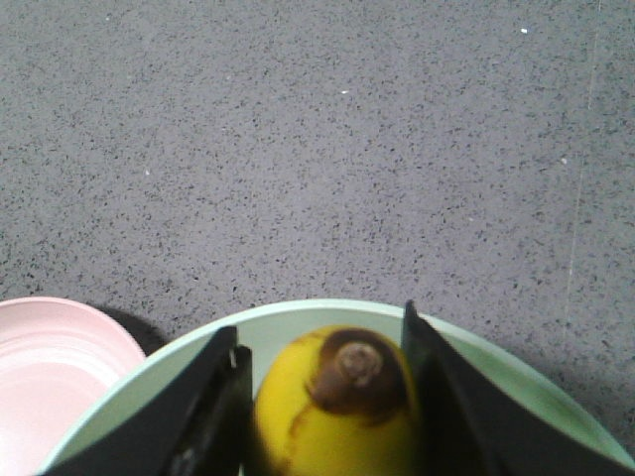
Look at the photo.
> If I'm looking through this camera, how far away is the spot at 294,249?
[1] 59.5 centimetres
[2] 29.3 centimetres
[2] 29.3 centimetres
> Which is closer to the camera if you compare the spot at 587,209 and the spot at 541,54?
[1] the spot at 587,209
[2] the spot at 541,54
[1] the spot at 587,209
> Which has more distance from the camera: the spot at 393,235 or the spot at 237,394?
[1] the spot at 237,394
[2] the spot at 393,235
[2] the spot at 393,235
> how far away is the spot at 443,137 from the camera in this shot
[1] 69.1 centimetres
[2] 14.3 centimetres
[3] 31.5 centimetres
[3] 31.5 centimetres
> How far back from the lens is the spot at 262,107?
[1] 16.5 centimetres
[2] 35.9 centimetres
[3] 170.5 centimetres
[4] 78.3 centimetres
[2] 35.9 centimetres
> Using depth, how far is the spot at 262,107 from the spot at 393,235?
[1] 14.5 centimetres
[2] 29.9 centimetres
[1] 14.5 centimetres
> How distant is the spot at 294,249 from the spot at 541,54?
[1] 11.8 centimetres
[2] 39.4 centimetres
[3] 72.0 centimetres
[4] 21.6 centimetres
[4] 21.6 centimetres
